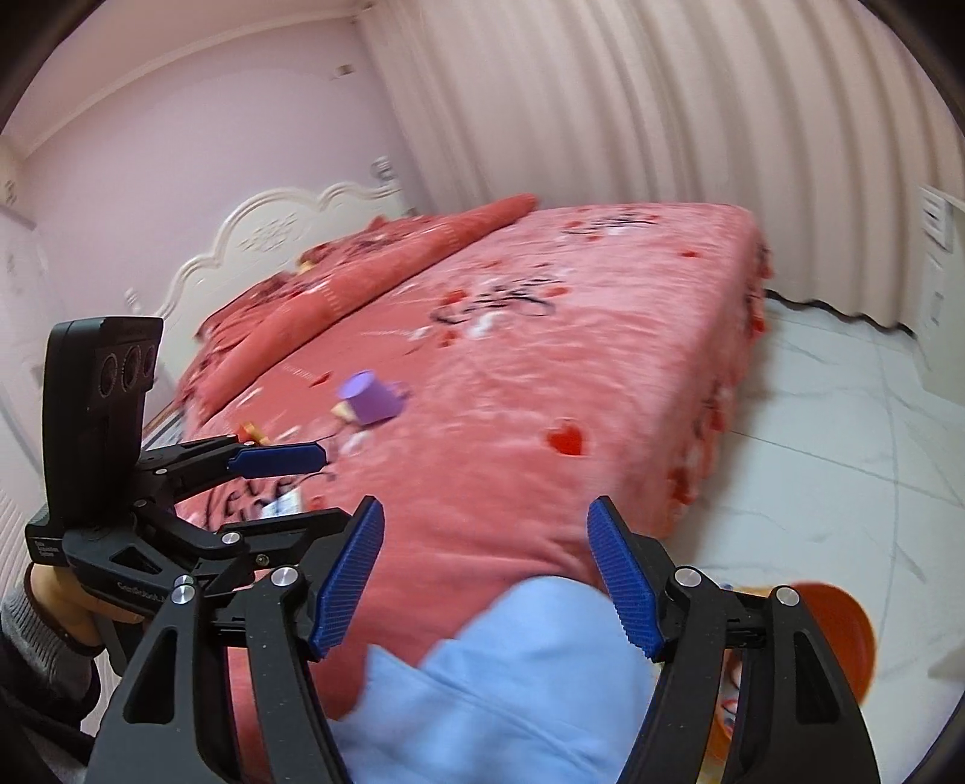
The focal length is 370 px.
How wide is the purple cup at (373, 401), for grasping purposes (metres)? Somewhere near 0.059 metres.
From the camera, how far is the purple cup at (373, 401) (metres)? 0.475 metres.
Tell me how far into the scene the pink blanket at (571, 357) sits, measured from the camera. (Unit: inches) Somewhere near 18.7 inches.
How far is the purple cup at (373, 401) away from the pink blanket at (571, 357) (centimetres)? Around 26.5 centimetres.
